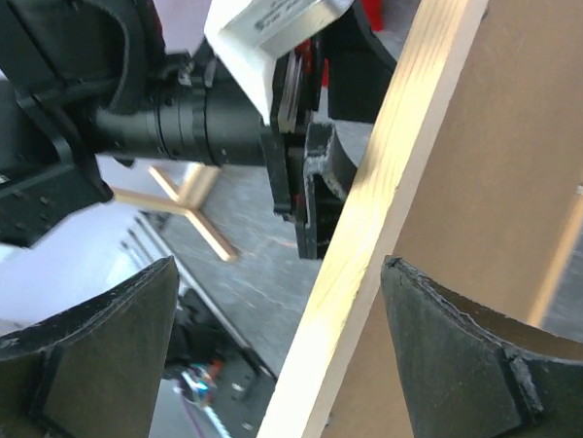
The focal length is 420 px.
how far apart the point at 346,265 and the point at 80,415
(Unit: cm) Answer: 11 cm
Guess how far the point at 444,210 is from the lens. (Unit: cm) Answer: 20 cm
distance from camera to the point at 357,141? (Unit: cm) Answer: 56 cm
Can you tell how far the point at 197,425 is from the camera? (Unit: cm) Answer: 64 cm
